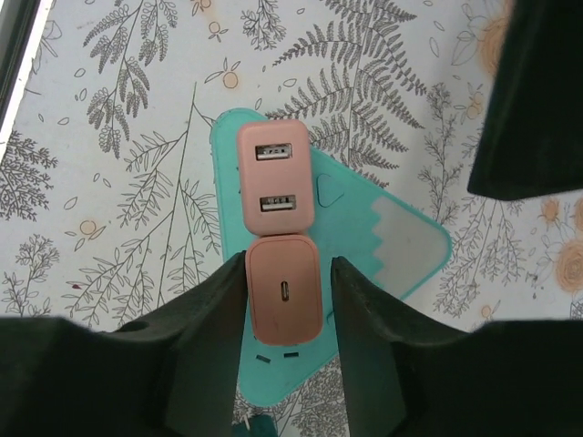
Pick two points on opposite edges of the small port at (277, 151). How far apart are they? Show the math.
Actual span ≈ 1.2 cm
Edge pixels: (256, 153), (291, 150)
Span in the image = √((291 - 256)² + (153 - 150)²) = 35 px
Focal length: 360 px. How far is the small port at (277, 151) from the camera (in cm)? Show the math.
Distance from the camera = focal length × actual span / span in the image = 360 × 1.2 / 35 = 12.3 cm
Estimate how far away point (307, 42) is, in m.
0.20
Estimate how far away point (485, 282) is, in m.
0.26
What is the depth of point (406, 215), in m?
0.18
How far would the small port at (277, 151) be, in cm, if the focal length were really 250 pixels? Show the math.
Distance from the camera = focal length × actual span / span in the image = 250 × 1.2 / 35 = 8.6 cm
